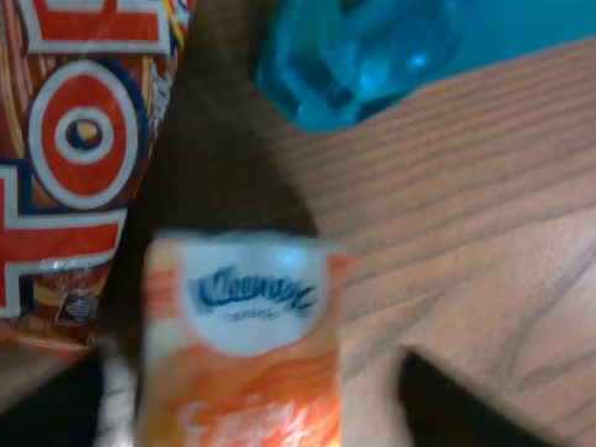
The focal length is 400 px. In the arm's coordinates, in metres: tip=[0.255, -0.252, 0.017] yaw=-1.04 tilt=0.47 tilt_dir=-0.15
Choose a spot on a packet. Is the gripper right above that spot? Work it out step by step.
Packet: at (240, 352)
Where the gripper would land: (246, 366)
Error right in the picture ≈ -0.004 m
Error up in the picture ≈ 0.007 m
Picture right, in the arm's axes = (cos(yaw), sin(yaw)) = (cos(-1.04), sin(-1.04)) = (0.506, -0.862)
Picture up, in the arm's axes = (-sin(yaw), cos(yaw)) = (0.862, 0.506)
Move = error right · picture right + error up · picture up = -0.004 · (0.506, -0.862) + 0.007 · (0.862, 0.506) = (0.004, 0.007) m
New position = tip + move = (0.255, -0.252) + (0.004, 0.007) = (0.259, -0.245) m
Length of the move = √(0.004² + 0.007²) = 0.008 m
Lined up (within 0.02 m)? 0.008 < 0.02, so yes
